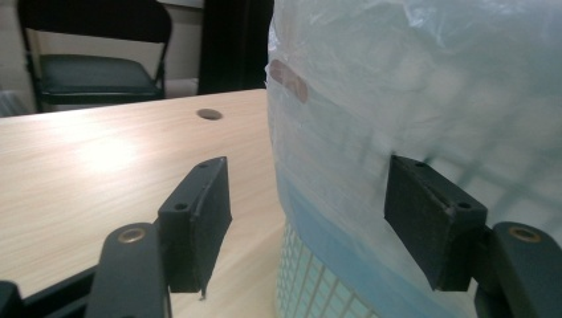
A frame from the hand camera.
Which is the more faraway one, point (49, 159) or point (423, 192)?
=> Point (49, 159).
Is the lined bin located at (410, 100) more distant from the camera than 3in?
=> Yes.
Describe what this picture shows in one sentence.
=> A black two-fingered gripper is close to a light blue-green bin lined with a translucent white plastic bag, with a wooden table and a dark chair behind it.
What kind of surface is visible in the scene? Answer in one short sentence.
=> It is a light wood-coloured table top.
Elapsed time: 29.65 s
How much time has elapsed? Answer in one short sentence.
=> The elapsed time is 29.65 s.
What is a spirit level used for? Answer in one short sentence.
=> A spirit level is used to check whether a surface is perfectly horizontal or vertical.
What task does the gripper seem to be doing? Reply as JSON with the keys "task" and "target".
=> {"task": "reaching toward or handling a plastic-lined bin", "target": "bin with a white plastic liner"}
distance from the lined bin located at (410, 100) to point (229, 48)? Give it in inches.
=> 63.3in.
